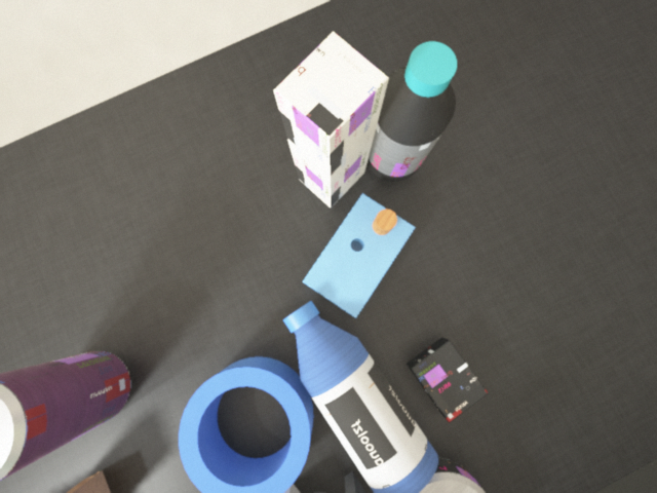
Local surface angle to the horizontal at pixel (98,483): 90 degrees
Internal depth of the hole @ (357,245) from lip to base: 2 cm
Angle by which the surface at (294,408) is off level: 0 degrees
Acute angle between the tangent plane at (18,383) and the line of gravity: 0 degrees
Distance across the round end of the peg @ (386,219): 2 cm
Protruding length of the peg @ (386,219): 3 cm
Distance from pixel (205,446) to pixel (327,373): 12 cm
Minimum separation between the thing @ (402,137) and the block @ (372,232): 3 cm
